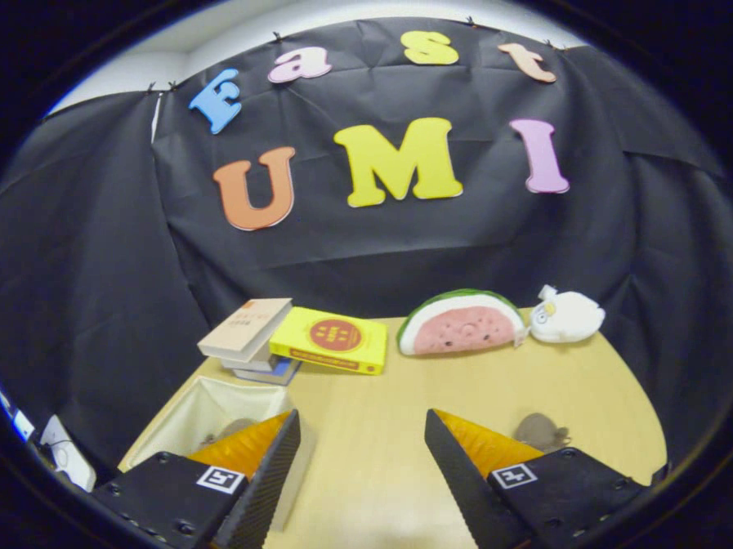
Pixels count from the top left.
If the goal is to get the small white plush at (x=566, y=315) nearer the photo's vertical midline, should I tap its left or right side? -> Right
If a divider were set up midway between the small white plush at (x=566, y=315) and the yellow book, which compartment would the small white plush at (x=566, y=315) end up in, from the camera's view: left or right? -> Right
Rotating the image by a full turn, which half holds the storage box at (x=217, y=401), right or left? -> Left
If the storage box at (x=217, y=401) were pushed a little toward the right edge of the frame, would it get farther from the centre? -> No
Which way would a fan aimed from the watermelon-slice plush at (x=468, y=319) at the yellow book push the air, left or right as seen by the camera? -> Left
